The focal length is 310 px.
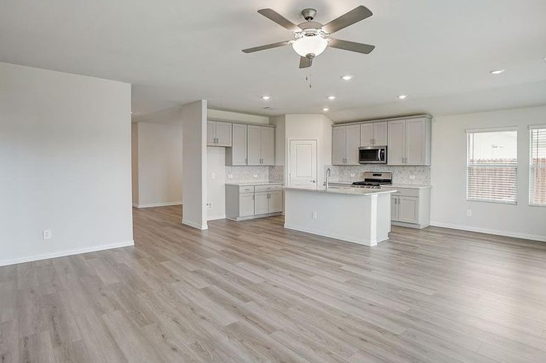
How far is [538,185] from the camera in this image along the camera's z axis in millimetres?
5477

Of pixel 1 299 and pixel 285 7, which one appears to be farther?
pixel 1 299

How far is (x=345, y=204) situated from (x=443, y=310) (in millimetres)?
2689

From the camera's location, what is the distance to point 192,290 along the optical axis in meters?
3.42

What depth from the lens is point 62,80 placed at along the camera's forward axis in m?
4.49

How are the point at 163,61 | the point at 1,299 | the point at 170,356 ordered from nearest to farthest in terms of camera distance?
the point at 170,356
the point at 1,299
the point at 163,61

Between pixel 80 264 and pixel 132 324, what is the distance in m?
2.10

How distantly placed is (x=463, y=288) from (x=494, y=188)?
12.0 ft

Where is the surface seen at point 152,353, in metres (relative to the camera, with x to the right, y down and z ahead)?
(-0.87, 1.24, 2.32)

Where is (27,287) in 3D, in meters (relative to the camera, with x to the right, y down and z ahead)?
(-2.69, 1.16, 3.53)

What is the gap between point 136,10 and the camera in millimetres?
2576

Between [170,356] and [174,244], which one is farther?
[174,244]

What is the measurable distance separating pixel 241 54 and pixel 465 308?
11.7 feet

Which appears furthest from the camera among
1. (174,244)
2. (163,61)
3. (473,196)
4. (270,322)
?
(473,196)

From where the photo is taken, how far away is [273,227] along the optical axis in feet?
22.1

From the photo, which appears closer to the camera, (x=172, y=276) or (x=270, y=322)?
(x=270, y=322)

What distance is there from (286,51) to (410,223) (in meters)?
4.81

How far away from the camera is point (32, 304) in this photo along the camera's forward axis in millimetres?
3125

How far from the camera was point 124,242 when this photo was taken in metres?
5.17

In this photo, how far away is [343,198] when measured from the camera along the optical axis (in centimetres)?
546

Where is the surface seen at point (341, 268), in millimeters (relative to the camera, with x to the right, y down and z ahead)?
(905, 1131, 4036)

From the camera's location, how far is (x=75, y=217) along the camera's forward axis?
4.69 meters

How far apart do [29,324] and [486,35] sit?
4952mm
